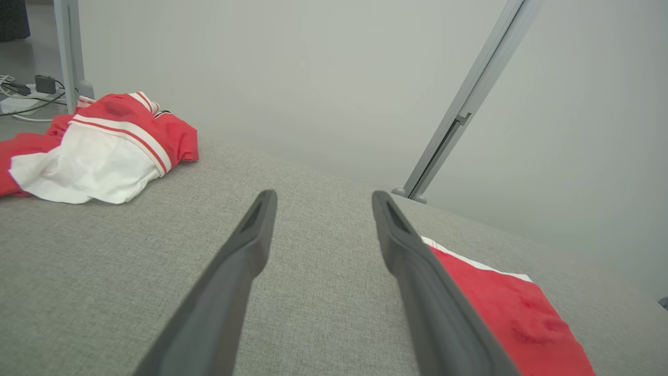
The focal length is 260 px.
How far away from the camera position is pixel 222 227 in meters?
0.253

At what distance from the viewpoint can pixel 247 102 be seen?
670mm

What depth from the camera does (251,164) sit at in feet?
1.229

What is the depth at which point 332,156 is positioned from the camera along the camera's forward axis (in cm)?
72.2

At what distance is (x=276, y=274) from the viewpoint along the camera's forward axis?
22.7 centimetres

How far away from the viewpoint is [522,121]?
2.055 feet

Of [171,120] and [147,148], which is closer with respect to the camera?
[147,148]

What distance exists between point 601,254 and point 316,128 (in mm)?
1023

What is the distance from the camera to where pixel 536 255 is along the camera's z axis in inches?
16.15

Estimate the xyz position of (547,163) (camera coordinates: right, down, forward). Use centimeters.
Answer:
(58.1, -4.8, 67.3)

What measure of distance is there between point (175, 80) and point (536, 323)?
838 mm

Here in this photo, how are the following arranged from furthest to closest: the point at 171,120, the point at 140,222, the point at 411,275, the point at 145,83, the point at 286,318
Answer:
1. the point at 145,83
2. the point at 171,120
3. the point at 140,222
4. the point at 286,318
5. the point at 411,275

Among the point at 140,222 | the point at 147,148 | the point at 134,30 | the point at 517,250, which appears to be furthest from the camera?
the point at 134,30

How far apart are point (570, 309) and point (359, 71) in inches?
22.49

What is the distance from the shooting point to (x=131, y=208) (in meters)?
0.240

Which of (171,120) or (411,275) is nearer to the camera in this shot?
(411,275)

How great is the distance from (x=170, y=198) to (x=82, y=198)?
74 millimetres

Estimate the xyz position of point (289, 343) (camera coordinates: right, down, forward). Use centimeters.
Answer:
(-3.2, 11.9, 18.4)

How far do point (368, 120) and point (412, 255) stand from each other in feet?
2.036

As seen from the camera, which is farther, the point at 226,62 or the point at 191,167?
the point at 226,62

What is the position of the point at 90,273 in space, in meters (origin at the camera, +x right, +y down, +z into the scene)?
(-0.180, 0.069, 0.181)

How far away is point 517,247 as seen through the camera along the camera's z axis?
412mm

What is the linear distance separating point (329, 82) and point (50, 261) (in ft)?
1.886
